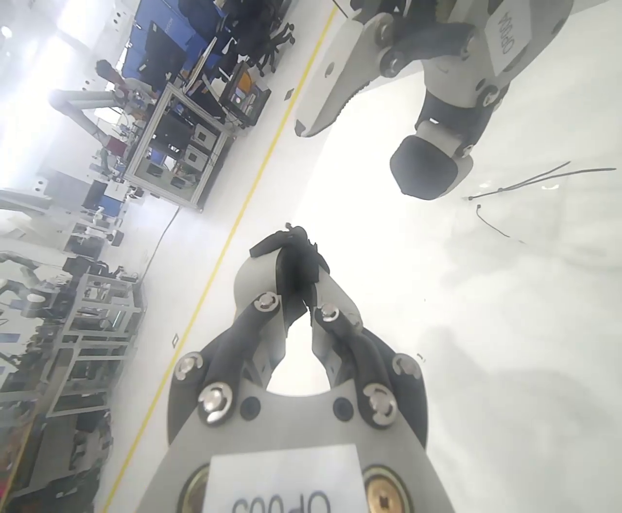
Query: which one is more distant the point at [404, 128] or the point at [191, 129]
Result: the point at [191, 129]
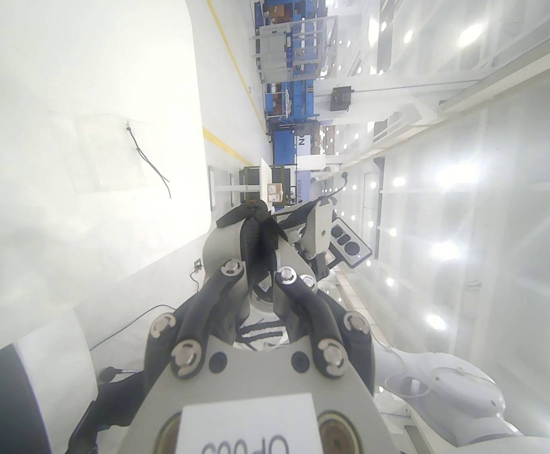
Query: which one is more distant the point at [473, 120] or the point at [350, 105]
Result: the point at [350, 105]
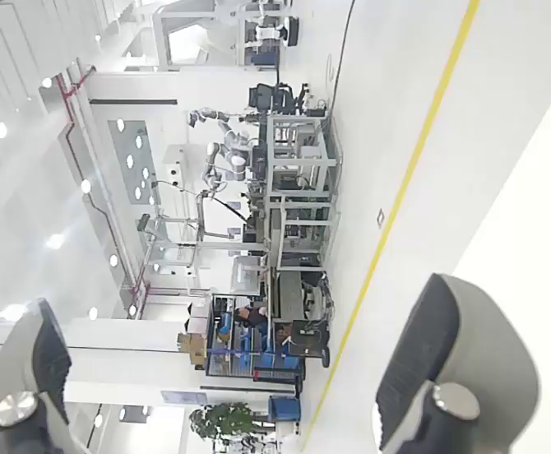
Query: which one is more distant the point at [249, 135] or the point at [122, 197]
Result: the point at [122, 197]
